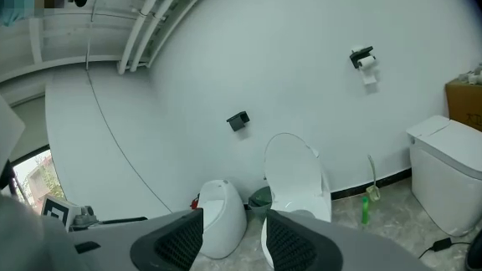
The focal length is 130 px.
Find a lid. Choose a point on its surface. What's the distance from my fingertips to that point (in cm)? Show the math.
Where the fingertips would meet: pixel (223, 207), depth ≈ 10.7 cm
Lid: pixel (293, 166), depth ≈ 74.7 cm
Forward = object depth − fingertip depth = 74.7 − 10.7 = 64.0 cm
Right of the fingertips ≈ 39.4 cm
Down from the fingertips ≈ 6.5 cm
Straight-line distance = √(forward² + right² + down²) = √(64.0² + 39.4² + 6.5²) = 75.4 cm
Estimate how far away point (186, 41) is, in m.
1.22
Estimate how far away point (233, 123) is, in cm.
115.1
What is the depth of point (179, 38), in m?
1.25
